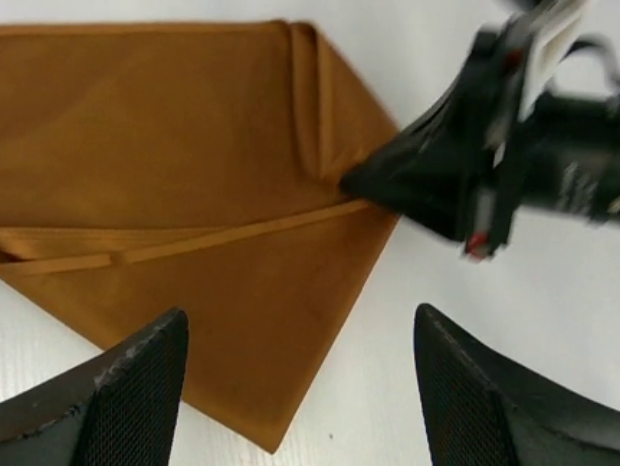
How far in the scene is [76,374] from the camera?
98 mm

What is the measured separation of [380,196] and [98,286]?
0.192 meters

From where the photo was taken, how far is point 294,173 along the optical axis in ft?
1.439

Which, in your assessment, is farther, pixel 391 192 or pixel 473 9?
pixel 473 9

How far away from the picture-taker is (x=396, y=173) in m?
0.302

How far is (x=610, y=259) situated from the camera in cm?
54.3

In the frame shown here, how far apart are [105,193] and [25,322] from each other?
0.099m

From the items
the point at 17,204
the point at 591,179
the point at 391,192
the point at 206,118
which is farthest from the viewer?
the point at 206,118

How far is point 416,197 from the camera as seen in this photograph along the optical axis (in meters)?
0.309

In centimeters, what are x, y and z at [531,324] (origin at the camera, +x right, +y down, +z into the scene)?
(19.3, 8.0, 49.1)

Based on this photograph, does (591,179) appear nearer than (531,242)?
Yes

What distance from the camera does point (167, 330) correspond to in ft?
0.419

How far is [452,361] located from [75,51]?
0.380 metres

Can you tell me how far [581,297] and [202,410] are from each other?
1.178ft

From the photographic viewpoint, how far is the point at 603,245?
0.543 m

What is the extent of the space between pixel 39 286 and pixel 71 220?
4.8cm

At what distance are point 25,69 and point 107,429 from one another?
36.3 cm

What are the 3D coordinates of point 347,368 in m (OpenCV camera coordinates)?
(0.028, 0.102, 0.420)

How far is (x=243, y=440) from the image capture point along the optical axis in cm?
38.2

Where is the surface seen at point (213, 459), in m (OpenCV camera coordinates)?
(-0.064, 0.152, 0.372)

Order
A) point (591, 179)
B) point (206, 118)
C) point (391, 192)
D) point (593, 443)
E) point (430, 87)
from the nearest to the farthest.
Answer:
point (593, 443), point (591, 179), point (391, 192), point (206, 118), point (430, 87)

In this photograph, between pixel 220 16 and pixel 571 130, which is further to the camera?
pixel 220 16

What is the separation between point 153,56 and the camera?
0.417m
